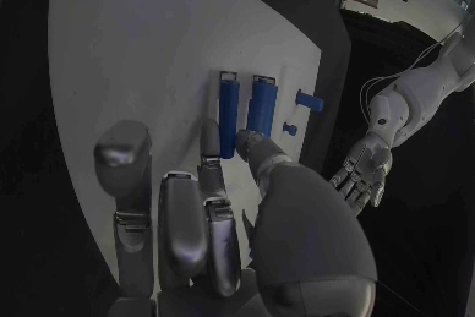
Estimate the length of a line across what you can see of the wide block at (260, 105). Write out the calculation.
Actual size ≈ 2.8 cm
Edge pixels: (248, 103), (275, 108)
Size in pixels = √((275 - 248)² + (108 - 103)²) = 27 px
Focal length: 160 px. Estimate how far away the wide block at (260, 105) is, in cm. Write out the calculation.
Depth = focal length × actual size / size in pixels = 160 × 2.8 / 27 = 16.6 cm
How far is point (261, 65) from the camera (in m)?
0.17
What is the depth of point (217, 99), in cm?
14.5
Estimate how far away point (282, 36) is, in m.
0.18
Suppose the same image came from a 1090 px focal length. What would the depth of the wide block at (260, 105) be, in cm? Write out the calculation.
Depth = focal length × actual size / size in pixels = 1090 × 2.8 / 27 = 113.0 cm
